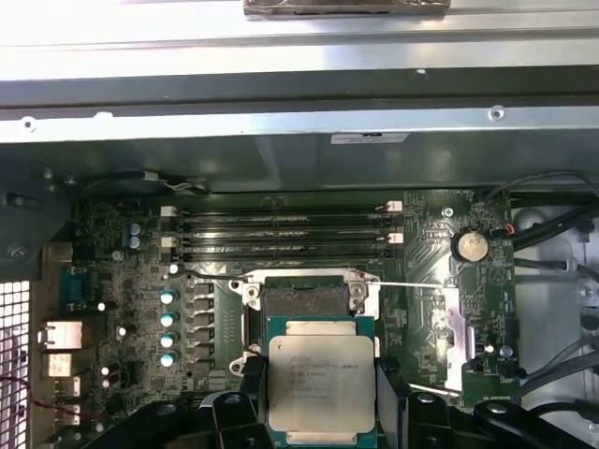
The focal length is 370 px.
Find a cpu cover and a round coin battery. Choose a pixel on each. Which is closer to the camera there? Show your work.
Cpu cover: at (458, 331), depth ≈ 20.4 cm
Round coin battery: at (470, 245), depth ≈ 24.7 cm
Comparison: 20.4 < 24.7
Closer to the camera: cpu cover
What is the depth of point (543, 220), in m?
0.267
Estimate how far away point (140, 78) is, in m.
0.109
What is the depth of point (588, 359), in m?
0.190
